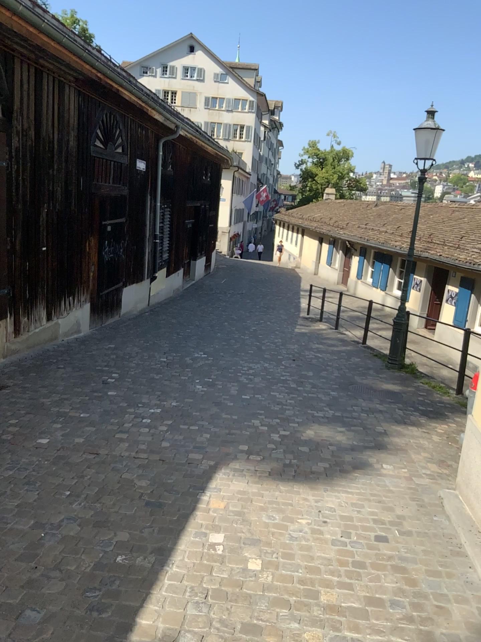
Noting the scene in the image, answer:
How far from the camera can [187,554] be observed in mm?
2826

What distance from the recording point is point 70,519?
10.2 ft

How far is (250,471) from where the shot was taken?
158 inches

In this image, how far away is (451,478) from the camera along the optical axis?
4250 mm

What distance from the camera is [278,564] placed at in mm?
2777

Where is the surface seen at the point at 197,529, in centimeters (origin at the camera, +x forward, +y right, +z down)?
(309, -25, 121)

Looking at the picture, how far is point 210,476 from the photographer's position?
3877 mm

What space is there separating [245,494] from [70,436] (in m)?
1.71

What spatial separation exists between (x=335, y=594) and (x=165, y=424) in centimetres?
272

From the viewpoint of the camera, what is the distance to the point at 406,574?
9.06 ft

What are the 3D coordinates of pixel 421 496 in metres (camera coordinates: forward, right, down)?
(3.81, 1.28, 1.26)

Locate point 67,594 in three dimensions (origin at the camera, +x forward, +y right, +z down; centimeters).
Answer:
(244, -79, 125)

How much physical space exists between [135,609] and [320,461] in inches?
89.6

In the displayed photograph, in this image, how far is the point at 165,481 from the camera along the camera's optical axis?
3.73 m

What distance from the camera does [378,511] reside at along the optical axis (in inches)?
137
